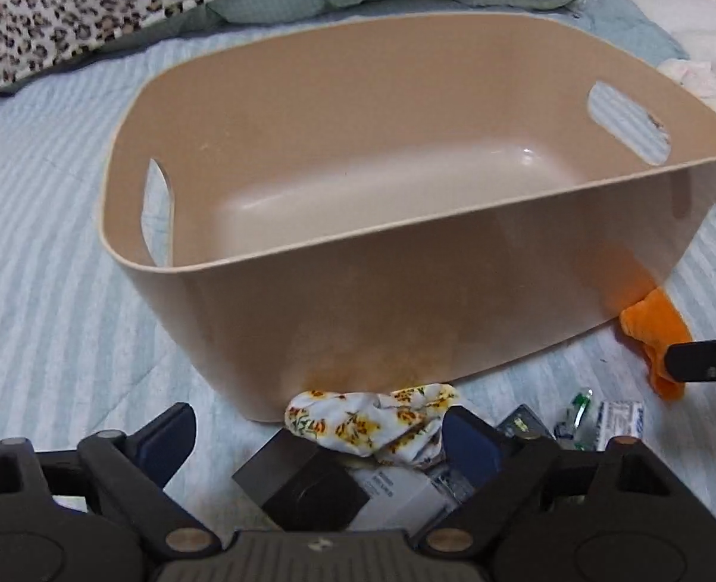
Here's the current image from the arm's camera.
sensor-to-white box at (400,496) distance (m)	0.149
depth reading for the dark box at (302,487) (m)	0.141
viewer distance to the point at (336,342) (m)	0.148
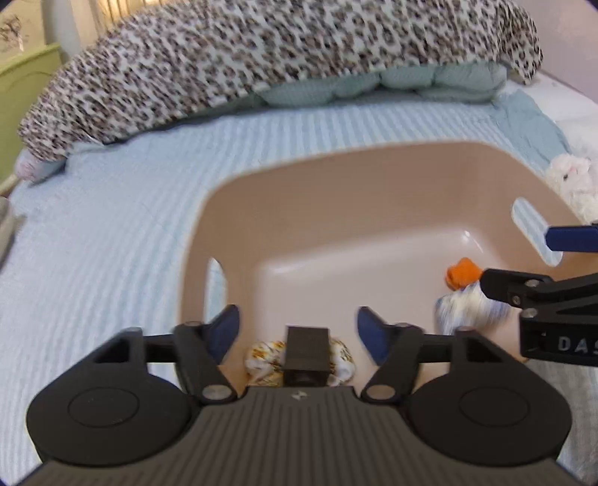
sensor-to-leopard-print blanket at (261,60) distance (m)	0.493
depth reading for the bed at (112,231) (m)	0.361
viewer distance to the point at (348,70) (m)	0.514
